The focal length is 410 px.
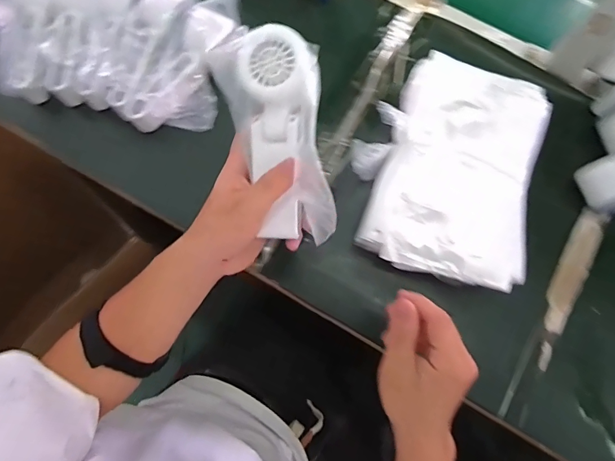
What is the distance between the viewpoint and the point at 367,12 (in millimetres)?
550

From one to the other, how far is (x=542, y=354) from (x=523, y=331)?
0.097 ft

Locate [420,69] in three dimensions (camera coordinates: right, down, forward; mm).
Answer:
(128, -183, 462)

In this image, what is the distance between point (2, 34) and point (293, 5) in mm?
344

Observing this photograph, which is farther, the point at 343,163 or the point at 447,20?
the point at 447,20

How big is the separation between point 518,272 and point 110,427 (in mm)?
479

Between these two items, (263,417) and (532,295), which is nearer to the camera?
(532,295)

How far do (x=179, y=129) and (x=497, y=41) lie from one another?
1.423 feet

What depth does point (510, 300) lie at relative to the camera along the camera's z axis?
49.2 cm

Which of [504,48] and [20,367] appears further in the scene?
[504,48]

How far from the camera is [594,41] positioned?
17.75 inches

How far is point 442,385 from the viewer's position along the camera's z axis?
32.6 centimetres

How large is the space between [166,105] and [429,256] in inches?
13.50

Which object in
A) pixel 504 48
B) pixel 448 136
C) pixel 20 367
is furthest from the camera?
pixel 504 48

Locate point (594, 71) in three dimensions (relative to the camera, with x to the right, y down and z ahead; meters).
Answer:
(0.357, -0.197, 0.506)

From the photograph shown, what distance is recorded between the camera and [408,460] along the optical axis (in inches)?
13.57

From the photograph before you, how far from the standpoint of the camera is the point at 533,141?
0.447 meters

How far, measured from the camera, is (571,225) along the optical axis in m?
0.499

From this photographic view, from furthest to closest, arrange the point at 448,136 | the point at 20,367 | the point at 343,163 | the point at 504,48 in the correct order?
the point at 504,48 > the point at 343,163 > the point at 448,136 > the point at 20,367

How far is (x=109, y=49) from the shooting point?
0.463 metres

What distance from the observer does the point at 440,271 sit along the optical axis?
430mm

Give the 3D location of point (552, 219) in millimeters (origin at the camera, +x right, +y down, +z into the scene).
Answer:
(310, -14, 514)

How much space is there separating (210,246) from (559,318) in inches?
15.51
